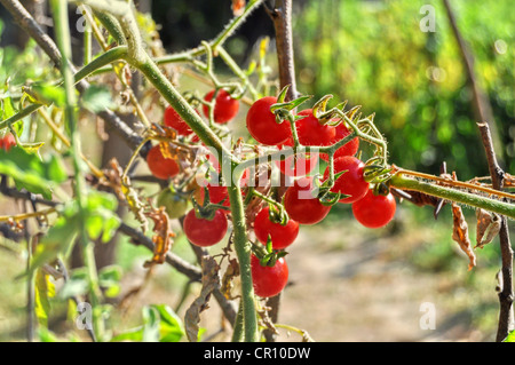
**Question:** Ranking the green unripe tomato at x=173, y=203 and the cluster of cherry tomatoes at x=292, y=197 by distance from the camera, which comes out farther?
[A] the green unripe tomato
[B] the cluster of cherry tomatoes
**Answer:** A

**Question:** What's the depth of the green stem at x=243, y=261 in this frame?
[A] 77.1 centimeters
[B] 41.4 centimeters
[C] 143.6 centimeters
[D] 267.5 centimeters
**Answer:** B

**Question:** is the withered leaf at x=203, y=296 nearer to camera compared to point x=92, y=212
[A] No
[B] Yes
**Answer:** A

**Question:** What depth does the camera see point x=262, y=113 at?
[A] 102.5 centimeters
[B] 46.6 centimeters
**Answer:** B

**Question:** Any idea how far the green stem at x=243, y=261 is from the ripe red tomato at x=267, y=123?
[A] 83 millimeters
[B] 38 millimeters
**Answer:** A

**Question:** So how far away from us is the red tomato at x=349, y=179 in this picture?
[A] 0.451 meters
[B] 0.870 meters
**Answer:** A

